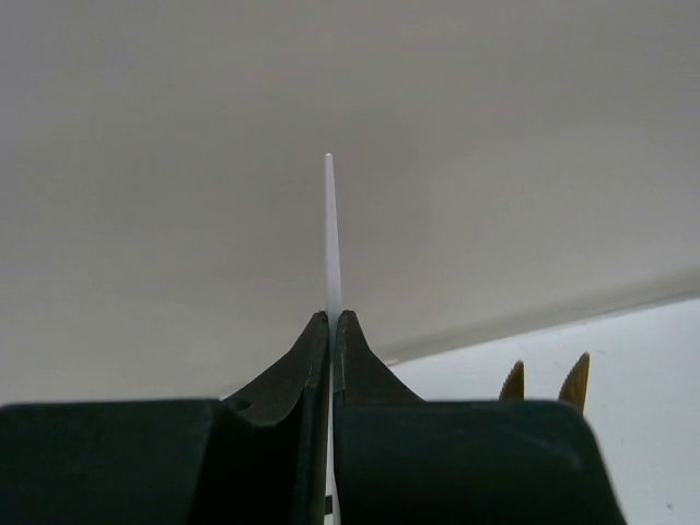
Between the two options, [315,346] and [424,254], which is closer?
[315,346]

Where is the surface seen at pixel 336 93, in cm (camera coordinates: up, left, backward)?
(10.4, 1.0, -26.0)

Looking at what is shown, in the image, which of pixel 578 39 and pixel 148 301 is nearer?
pixel 578 39

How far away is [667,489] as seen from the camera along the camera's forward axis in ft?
1.07

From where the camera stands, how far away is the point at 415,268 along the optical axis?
0.37 m

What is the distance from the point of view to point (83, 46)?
0.22m

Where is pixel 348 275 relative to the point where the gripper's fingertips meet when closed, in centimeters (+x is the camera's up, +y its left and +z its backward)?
(1.1, -0.2, -21.7)

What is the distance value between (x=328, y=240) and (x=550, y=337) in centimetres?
26.0

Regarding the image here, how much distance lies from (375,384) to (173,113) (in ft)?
0.76

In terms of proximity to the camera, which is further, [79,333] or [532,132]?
[79,333]

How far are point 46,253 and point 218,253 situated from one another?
0.389 ft

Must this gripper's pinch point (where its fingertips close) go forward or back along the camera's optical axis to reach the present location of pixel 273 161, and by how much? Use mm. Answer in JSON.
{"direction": "forward", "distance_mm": 135}

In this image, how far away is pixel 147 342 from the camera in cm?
38.5

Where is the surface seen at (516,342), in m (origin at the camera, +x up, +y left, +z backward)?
(-0.078, -0.167, -0.437)

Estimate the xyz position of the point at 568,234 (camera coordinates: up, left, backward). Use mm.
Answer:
(27, -188, -374)

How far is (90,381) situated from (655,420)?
509mm

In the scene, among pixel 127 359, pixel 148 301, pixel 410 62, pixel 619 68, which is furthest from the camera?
pixel 127 359

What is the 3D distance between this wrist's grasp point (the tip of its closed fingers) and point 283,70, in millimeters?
167

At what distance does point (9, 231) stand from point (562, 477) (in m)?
0.36

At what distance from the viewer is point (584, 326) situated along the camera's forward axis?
437mm

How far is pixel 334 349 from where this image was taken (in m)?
0.11

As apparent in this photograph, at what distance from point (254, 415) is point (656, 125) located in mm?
363

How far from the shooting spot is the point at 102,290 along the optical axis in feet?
1.10

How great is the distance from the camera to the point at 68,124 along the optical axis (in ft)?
0.81

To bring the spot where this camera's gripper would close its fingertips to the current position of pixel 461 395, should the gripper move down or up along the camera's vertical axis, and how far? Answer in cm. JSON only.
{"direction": "down", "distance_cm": 10.4}

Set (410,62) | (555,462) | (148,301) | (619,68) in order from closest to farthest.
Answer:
(555,462), (410,62), (619,68), (148,301)

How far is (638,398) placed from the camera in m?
0.38
